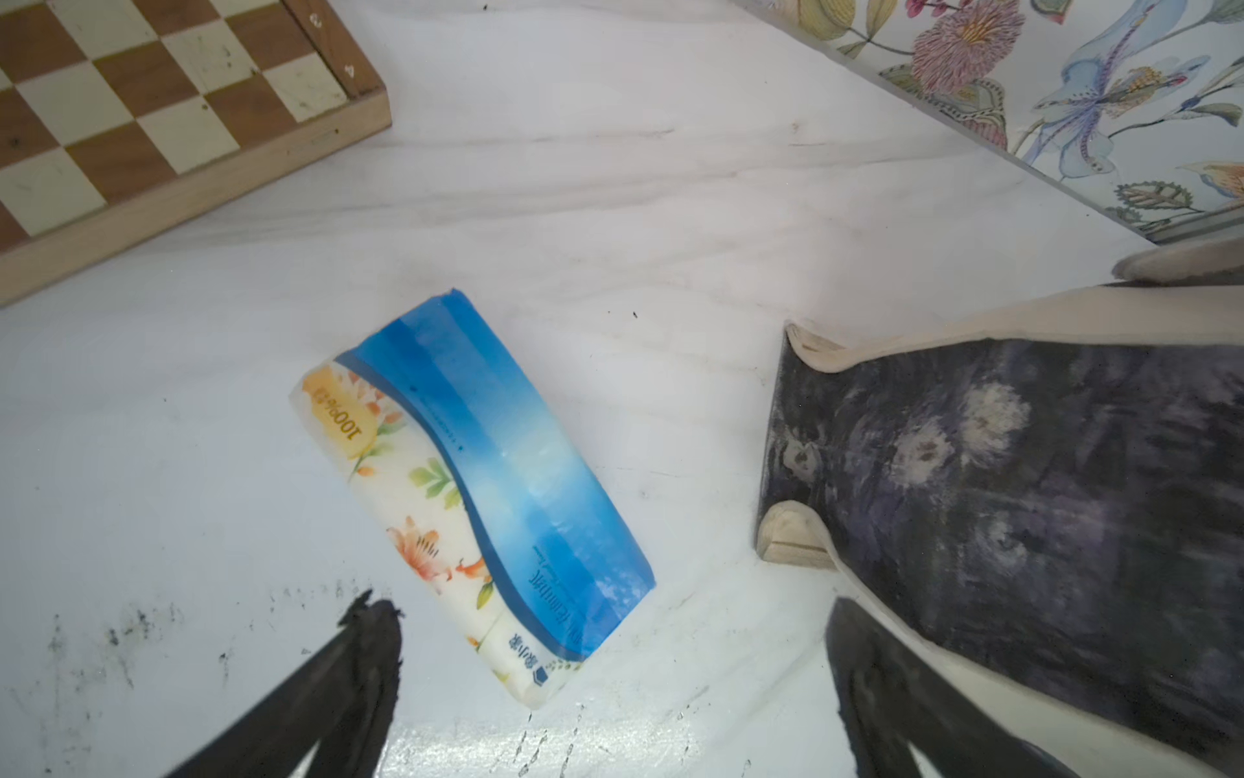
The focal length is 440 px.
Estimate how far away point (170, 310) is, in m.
0.198
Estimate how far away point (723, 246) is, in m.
0.314
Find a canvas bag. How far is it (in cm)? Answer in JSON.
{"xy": [1009, 471], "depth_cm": 18.6}
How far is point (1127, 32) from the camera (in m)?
0.380
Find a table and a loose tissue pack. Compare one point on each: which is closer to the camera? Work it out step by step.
Table: at (672, 202), depth ≈ 30.3 cm
Loose tissue pack: at (471, 485), depth ≈ 15.3 cm
Depths: 15.3 < 30.3
Closer to the camera: loose tissue pack
